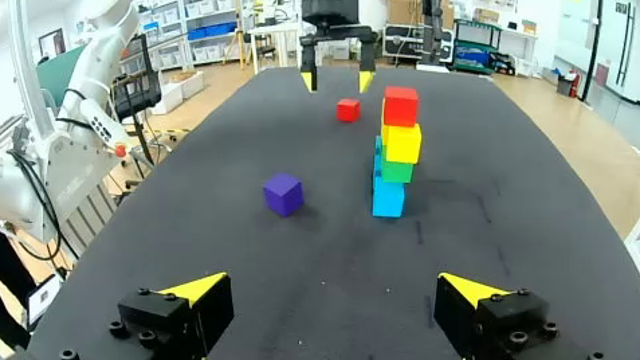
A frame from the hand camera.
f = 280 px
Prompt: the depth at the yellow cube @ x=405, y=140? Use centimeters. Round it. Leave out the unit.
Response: 26

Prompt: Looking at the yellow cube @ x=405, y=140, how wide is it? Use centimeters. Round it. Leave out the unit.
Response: 3

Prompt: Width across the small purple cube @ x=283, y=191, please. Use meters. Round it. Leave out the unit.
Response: 0.04

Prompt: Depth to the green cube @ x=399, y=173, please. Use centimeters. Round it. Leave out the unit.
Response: 27

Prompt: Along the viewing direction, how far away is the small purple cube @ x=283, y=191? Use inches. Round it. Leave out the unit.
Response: 11

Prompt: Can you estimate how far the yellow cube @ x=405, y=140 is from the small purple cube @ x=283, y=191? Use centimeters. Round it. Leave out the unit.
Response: 13

